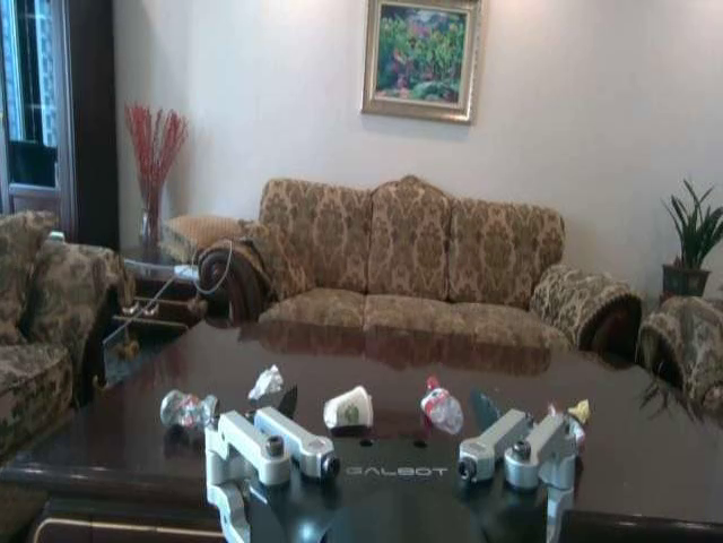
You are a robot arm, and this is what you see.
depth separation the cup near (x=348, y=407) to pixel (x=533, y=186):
1.84 m
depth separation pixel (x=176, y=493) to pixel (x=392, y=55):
1.92 m
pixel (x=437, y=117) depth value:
2.60 m
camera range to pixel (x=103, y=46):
2.46 m
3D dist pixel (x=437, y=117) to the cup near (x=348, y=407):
2.15 m
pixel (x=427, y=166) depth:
2.65 m
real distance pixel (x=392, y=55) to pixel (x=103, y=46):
1.96 m
